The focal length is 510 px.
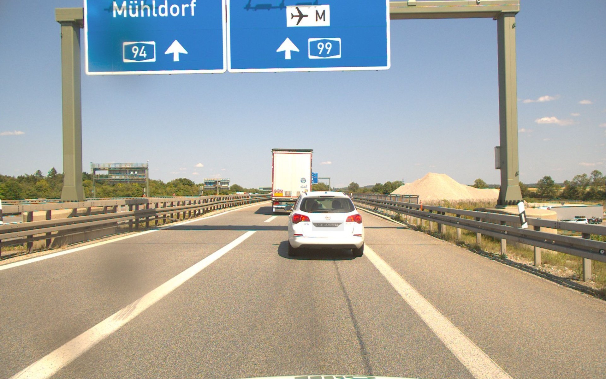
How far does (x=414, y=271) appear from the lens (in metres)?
9.64

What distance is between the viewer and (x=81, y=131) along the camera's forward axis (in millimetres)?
17035

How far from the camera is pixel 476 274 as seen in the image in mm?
9295

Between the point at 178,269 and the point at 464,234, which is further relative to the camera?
the point at 464,234

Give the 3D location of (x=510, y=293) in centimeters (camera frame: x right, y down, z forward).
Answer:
(298, 150, 749)

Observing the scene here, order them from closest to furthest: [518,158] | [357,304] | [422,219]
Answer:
1. [357,304]
2. [518,158]
3. [422,219]

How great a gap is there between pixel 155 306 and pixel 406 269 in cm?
507

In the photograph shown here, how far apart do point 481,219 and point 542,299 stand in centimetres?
808

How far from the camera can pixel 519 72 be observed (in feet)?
52.5

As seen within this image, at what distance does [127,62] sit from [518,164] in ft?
43.2

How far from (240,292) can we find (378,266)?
357 cm

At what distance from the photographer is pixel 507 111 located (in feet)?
55.1

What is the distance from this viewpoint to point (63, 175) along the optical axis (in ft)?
54.7

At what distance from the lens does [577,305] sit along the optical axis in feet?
22.2

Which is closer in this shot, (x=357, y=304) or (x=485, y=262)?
(x=357, y=304)

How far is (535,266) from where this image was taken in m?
10.7

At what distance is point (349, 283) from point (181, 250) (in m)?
6.03

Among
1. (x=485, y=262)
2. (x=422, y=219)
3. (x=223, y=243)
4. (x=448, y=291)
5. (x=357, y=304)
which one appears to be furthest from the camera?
(x=422, y=219)

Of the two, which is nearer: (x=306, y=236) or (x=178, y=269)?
(x=178, y=269)

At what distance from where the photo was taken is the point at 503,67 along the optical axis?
16.9 meters

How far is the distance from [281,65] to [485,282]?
10.4 meters

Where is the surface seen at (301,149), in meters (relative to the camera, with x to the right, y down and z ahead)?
(-0.39, -2.20, 32.06)

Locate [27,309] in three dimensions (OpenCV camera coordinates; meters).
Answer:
(-3.57, 1.49, 6.48)
